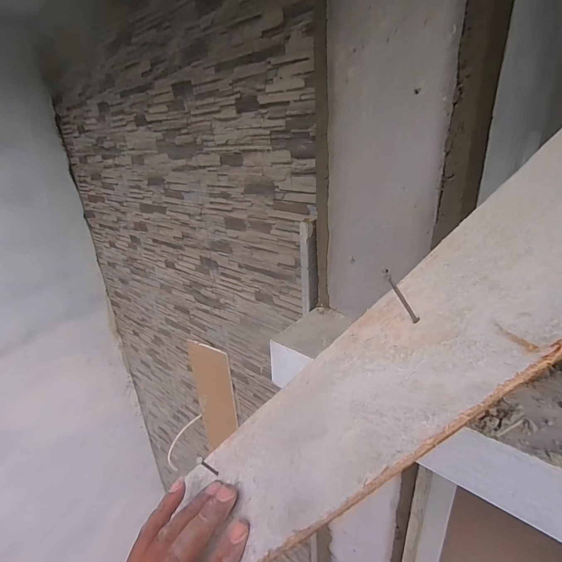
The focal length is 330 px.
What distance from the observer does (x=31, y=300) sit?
1.355 m

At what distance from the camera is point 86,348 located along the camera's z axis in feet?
4.713

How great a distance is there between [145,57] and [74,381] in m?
1.289

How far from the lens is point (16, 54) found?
3.663ft

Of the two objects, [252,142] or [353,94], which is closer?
[353,94]

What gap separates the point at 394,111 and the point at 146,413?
171.5 cm

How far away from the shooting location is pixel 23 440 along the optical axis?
4.336ft

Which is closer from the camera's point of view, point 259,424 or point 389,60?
point 259,424

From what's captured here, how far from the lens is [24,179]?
1.295 metres

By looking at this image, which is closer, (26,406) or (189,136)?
(189,136)

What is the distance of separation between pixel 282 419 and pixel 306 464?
0.045m

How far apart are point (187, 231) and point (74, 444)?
1250 mm

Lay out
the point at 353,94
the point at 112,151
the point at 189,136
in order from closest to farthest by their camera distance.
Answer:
1. the point at 353,94
2. the point at 189,136
3. the point at 112,151

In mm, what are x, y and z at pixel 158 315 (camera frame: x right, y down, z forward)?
(-445, 126, 1195)

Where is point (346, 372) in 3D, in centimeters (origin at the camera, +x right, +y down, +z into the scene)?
(4.8, 6.7, 24.1)

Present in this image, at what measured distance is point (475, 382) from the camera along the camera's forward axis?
0.556ft

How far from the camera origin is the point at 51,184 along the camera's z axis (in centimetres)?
134.1

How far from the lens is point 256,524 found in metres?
0.232

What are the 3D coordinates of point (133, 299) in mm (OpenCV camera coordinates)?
(-580, 74, 1296)

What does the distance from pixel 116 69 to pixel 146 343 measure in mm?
957

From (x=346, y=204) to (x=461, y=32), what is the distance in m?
0.216

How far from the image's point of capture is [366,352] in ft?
0.776

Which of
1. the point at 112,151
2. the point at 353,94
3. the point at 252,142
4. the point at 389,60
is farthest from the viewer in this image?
the point at 112,151
